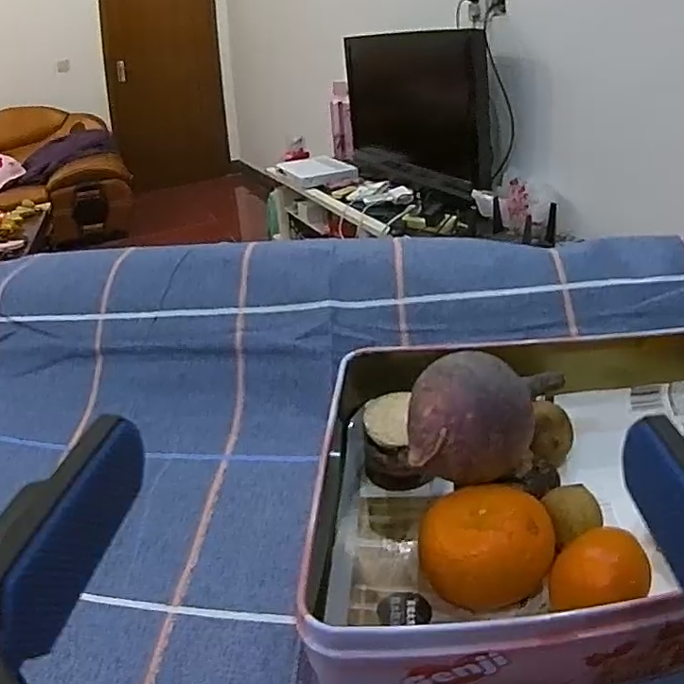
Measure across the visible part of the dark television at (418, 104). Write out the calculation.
True size ≈ 42.9 cm
Edges: (416, 31), (421, 168)
Size in the image = √((421 - 416)² + (168 - 31)²) = 137 px
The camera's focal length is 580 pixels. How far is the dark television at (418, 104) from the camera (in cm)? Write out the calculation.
Distance from the camera = focal length × true size / size in the image = 580 × 42.9 / 137 = 181.6 cm
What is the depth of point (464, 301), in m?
0.307
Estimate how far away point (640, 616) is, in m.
0.122
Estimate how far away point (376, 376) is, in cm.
26.6
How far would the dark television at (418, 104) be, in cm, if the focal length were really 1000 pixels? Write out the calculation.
Distance from the camera = focal length × true size / size in the image = 1000 × 42.9 / 137 = 313.1 cm
